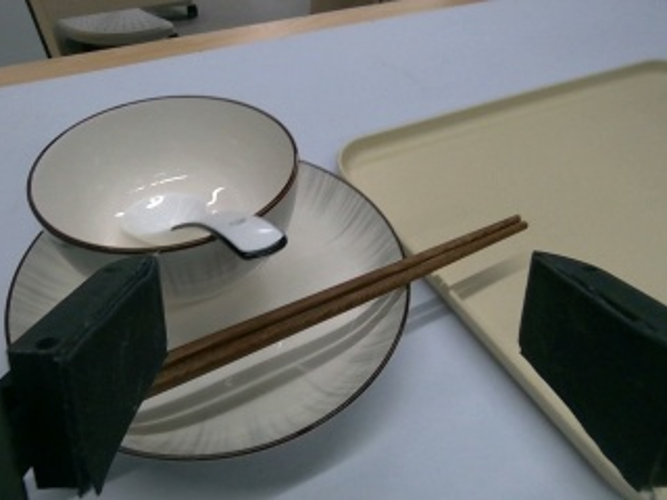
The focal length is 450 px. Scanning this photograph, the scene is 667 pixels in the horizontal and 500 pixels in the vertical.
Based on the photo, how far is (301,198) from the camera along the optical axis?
26.7cm

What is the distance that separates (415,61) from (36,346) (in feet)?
1.46

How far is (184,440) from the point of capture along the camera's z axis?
0.17m

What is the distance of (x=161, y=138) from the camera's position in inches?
9.05

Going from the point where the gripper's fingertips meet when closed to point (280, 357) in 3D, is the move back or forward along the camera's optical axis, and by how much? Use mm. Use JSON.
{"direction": "forward", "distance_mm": 91}

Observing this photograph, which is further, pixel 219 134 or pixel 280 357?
pixel 219 134

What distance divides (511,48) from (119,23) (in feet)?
5.22

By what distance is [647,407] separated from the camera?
2.74 inches

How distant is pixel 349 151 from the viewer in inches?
12.25

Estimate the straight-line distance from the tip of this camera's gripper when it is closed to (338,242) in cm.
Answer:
13.8

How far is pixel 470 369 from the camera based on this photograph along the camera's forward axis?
0.711 feet

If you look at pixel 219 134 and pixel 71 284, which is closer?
pixel 71 284

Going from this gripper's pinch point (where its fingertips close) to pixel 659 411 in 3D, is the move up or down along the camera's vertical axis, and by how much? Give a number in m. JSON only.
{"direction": "down", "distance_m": 0.016}

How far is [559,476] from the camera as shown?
186mm

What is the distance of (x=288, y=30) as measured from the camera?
514 millimetres

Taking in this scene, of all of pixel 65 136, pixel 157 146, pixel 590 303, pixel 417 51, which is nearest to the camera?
pixel 590 303

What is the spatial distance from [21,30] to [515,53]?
120.8 cm

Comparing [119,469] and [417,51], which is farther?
[417,51]

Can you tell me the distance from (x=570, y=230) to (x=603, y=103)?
185mm

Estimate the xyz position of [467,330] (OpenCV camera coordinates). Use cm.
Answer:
(6.7, 4.0, 23.2)

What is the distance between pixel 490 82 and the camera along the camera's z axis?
420mm

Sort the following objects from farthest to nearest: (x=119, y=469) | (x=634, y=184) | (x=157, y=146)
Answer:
(x=634, y=184) > (x=157, y=146) > (x=119, y=469)

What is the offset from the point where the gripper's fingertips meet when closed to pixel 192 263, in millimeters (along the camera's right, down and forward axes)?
(-53, -1, 50)

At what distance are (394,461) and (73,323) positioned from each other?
154mm

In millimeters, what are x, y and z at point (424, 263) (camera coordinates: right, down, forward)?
(41, 6, 212)

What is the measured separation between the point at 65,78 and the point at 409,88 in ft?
0.99

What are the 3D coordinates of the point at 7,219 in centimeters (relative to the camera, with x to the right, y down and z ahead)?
(-19.7, -1.8, 25.5)
